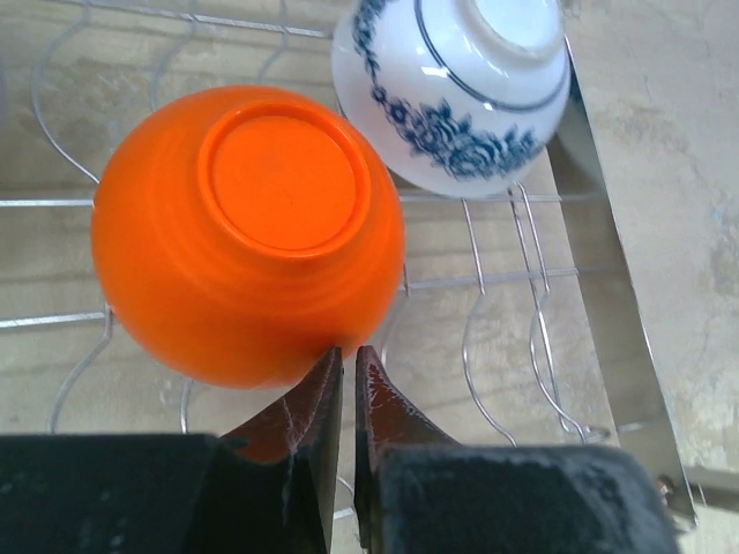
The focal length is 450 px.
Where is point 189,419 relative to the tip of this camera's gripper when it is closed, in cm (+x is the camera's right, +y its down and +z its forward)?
(-7.3, 3.6, 4.8)

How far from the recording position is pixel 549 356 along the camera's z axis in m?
0.27

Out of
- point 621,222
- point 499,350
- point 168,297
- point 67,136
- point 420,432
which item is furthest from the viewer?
point 621,222

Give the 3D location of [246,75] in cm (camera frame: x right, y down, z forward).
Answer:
(-6.9, -11.1, 24.0)

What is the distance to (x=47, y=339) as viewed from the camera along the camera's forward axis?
0.600 ft

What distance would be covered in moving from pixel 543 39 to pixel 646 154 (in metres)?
0.23

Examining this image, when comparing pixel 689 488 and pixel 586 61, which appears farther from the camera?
pixel 586 61

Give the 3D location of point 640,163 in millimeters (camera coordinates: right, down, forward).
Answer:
(207, -92, 347)

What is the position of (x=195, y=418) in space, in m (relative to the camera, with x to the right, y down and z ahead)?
(-0.079, 0.060, 0.196)

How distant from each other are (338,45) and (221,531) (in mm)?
204

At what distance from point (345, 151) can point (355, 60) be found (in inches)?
2.98

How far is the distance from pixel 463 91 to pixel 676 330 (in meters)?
0.26

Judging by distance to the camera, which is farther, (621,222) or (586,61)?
(586,61)

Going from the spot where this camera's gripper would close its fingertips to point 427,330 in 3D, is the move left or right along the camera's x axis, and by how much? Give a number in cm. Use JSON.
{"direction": "right", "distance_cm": 3.7}

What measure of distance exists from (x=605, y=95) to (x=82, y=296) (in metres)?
0.38

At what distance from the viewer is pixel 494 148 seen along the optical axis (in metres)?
0.19

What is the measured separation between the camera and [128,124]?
213 millimetres

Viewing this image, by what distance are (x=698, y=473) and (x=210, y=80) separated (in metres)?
0.30

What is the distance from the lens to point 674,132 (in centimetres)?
37.3

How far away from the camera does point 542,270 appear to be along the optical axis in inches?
11.29

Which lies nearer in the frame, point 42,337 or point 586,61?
point 42,337

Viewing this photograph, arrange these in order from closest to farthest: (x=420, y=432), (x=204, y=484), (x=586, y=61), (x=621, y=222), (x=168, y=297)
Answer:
(x=204, y=484) → (x=420, y=432) → (x=168, y=297) → (x=621, y=222) → (x=586, y=61)

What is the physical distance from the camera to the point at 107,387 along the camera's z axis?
0.613 feet

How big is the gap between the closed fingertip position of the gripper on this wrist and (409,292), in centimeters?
10.5

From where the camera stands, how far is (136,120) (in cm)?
21.4

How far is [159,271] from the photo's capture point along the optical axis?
0.12 m

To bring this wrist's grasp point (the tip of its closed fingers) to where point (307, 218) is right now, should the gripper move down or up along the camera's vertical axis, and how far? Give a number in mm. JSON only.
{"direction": "up", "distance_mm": 42}
